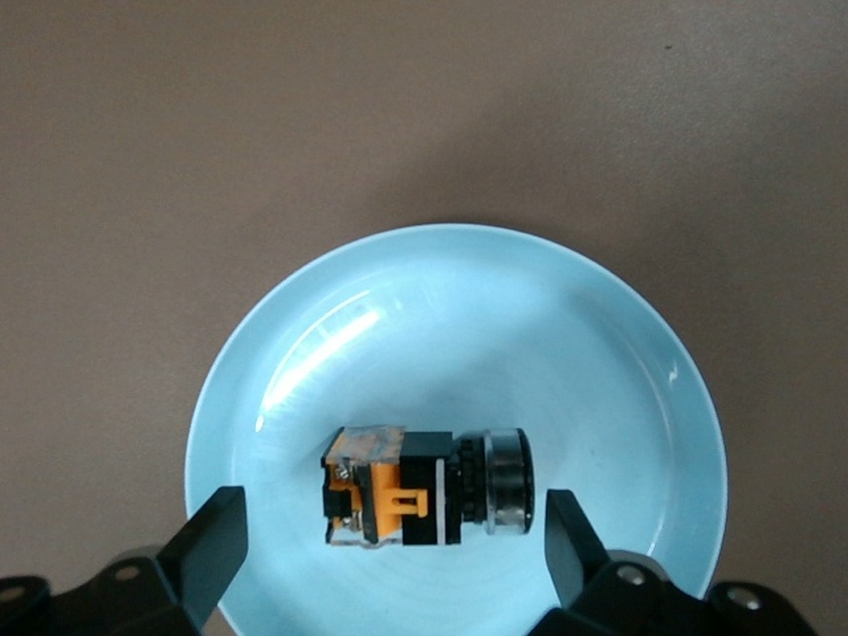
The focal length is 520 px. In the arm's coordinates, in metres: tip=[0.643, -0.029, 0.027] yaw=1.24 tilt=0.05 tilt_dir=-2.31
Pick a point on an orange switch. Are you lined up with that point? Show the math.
Orange switch: at (419, 496)
Where the gripper would land: (396, 517)
Offset right in the image ≈ 0.008 m
Offset up in the image ≈ 0.010 m
Image right, in the arm's axes = (cos(yaw), sin(yaw)) = (cos(1.24), sin(1.24)) = (0.325, 0.946)
Image up, in the arm's axes = (-sin(yaw), cos(yaw)) = (-0.946, 0.325)
Move = offset right × image right + offset up × image up = 0.008 × (0.325, 0.946) + 0.010 × (-0.946, 0.325) = (-0.007, 0.011) m
New position = tip + move = (0.643, -0.029) + (-0.007, 0.011) = (0.636, -0.018) m
Length of the move = √((-0.007)² + 0.011²) = 0.013 m
Lined up (within 0.02 m)? 0.013 < 0.02, so yes
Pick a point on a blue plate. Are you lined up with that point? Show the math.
Blue plate: at (636, 346)
Where the gripper would land: (396, 517)
Offset right in the image ≈ 0.081 m
Offset up in the image ≈ 0.052 m
Image right, in the arm's axes = (cos(yaw), sin(yaw)) = (cos(1.24), sin(1.24)) = (0.325, 0.946)
Image up, in the arm's axes = (-sin(yaw), cos(yaw)) = (-0.946, 0.325)
Move = offset right × image right + offset up × image up = 0.081 × (0.325, 0.946) + 0.052 × (-0.946, 0.325) = (-0.023, 0.094) m
New position = tip + move = (0.643, -0.029) + (-0.023, 0.094) = (0.620, 0.065) m
Length of the move = √((-0.023)² + 0.094²) = 0.097 m
Lined up (within 0.02 m)? 0.097 ≥ 0.02, so no
